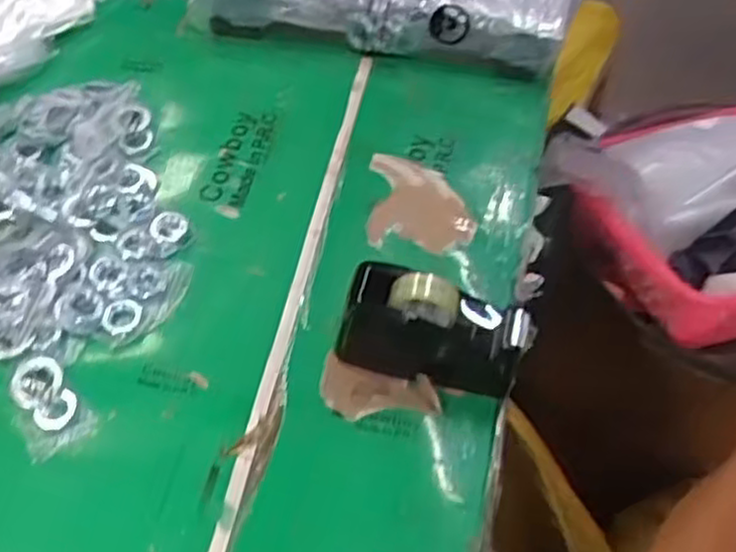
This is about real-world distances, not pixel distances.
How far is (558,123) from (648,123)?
25.9 centimetres

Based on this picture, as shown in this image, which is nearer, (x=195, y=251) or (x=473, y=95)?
(x=195, y=251)

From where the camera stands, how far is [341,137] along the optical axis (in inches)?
24.17

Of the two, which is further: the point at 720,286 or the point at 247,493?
the point at 720,286

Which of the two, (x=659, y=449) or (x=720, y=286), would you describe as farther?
(x=659, y=449)

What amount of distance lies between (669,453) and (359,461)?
1.900 ft

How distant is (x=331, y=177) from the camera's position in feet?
1.952

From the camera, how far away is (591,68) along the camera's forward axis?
1105 mm

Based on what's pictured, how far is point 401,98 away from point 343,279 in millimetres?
195

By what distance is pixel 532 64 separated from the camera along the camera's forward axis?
2.121 feet

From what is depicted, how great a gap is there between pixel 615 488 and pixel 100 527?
27.60 inches

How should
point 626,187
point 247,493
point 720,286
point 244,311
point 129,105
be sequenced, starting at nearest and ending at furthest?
point 247,493 < point 244,311 < point 129,105 < point 720,286 < point 626,187

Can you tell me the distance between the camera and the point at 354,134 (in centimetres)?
61.7

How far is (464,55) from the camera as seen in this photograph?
25.98 inches

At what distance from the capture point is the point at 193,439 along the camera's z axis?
46.7cm

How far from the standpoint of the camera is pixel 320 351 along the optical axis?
0.508 metres

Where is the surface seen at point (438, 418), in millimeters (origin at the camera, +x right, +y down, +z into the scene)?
(44, 92, 481)

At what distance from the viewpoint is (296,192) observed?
1.976 ft

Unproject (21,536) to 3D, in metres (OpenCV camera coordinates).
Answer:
(-0.210, 0.158, 0.416)

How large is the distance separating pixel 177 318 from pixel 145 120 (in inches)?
7.59

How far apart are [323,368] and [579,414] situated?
1.719 ft

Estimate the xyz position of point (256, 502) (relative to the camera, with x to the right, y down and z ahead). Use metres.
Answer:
(-0.069, 0.141, 0.445)

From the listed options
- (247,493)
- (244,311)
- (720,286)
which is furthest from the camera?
(720,286)
